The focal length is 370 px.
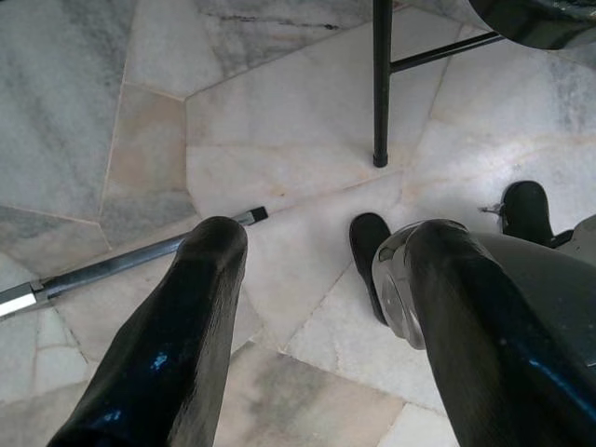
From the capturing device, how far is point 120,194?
0.587 meters

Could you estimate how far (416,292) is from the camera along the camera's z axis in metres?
0.097

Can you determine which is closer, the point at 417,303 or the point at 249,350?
the point at 417,303

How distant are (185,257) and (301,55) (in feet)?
1.923

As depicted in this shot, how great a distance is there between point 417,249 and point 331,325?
0.509 metres

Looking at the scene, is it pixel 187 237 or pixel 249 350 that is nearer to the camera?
pixel 187 237

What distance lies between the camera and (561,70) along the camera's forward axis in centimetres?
57.0

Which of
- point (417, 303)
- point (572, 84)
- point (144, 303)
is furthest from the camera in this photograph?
point (572, 84)

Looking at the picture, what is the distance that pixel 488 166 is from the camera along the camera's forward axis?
0.579m

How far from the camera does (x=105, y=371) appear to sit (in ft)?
0.187

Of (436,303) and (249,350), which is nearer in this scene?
(436,303)

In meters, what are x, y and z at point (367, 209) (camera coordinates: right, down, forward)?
(0.109, -0.025, 0.589)

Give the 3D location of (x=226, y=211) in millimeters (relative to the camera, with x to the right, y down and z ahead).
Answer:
(-111, -22, 588)

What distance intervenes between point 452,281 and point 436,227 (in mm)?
23

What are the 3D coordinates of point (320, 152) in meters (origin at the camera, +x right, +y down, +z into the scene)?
(0.036, -0.116, 0.588)

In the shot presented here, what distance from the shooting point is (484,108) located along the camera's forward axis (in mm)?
577

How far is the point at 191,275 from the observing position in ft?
0.222

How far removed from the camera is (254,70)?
0.592m

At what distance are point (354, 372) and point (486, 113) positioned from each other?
1.477 feet

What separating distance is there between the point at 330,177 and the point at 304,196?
0.164 feet

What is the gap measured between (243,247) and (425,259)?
0.045m

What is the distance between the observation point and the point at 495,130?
1.896 feet

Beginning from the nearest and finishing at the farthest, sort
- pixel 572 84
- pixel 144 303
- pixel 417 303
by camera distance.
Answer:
pixel 144 303
pixel 417 303
pixel 572 84
